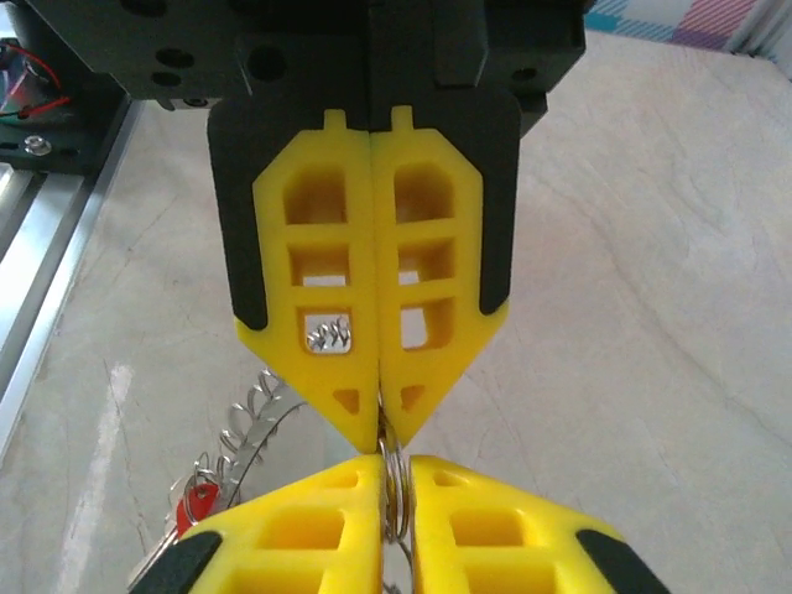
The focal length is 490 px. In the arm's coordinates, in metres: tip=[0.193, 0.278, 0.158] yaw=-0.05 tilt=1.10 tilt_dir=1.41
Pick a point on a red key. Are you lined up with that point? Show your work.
Red key: pixel (202, 495)
Going straight down, the gripper lands at: (396, 483)
Offset right in the picture ≈ -0.057 m
Offset up in the picture ≈ 0.029 m (measured parallel to the ground, though from here the point appears below the landing spot)
Picture right, in the arm's axes = (cos(yaw), sin(yaw)) = (cos(-0.05), sin(-0.05)) = (0.999, -0.050)
Picture up, in the arm's axes = (-sin(yaw), cos(yaw)) = (0.050, 0.999)
Move = offset right · picture right + offset up · picture up = -0.057 · (0.999, -0.050) + 0.029 · (0.050, 0.999) = (-0.055, 0.032) m
Goal = tip + move = (0.193, 0.278) + (-0.055, 0.032) = (0.138, 0.310) m
Length of the move = √((-0.055)² + 0.032²) = 0.064 m
Lined up (within 0.02 m)? 0.064 ≥ 0.02, so no
